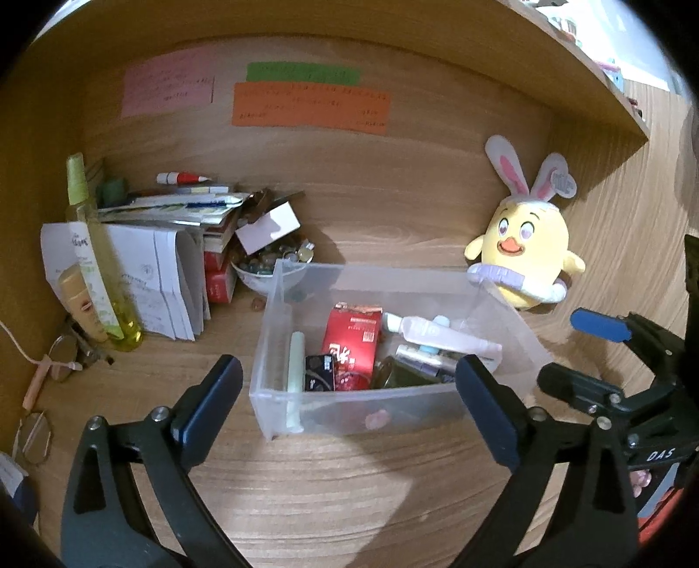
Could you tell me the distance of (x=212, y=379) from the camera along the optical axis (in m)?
0.09

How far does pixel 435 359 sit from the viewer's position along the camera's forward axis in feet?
0.84

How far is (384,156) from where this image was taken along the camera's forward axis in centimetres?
34.9

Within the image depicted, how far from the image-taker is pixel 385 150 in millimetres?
344

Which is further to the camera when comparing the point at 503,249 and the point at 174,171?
the point at 503,249

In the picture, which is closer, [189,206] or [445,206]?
[189,206]

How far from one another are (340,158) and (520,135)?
12.58 inches

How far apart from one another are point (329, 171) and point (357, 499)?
0.37 meters

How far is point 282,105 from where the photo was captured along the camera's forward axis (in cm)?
28.3

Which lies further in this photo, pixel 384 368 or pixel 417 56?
pixel 417 56

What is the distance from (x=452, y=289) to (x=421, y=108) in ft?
0.85

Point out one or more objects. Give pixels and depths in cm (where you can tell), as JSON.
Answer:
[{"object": "tall yellow-green spray bottle", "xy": [98, 262]}, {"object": "red paper carton", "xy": [352, 338], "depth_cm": 26.4}, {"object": "wood-grain desk", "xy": [331, 489], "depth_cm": 16.0}, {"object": "clear rectangular plastic storage bin", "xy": [279, 314]}, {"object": "white squeeze tube", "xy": [441, 334], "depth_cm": 28.1}, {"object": "pale green stick", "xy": [296, 367], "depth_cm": 23.8}]

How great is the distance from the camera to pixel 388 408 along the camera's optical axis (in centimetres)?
17.4

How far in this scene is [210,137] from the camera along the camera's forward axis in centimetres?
28.4

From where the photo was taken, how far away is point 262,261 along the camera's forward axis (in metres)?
0.31

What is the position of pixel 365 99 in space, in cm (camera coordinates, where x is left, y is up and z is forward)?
(-2.2, 24.3, 29.6)

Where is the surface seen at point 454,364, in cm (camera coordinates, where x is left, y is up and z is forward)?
(-10.6, -8.3, 24.8)

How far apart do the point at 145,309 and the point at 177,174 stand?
0.18 m
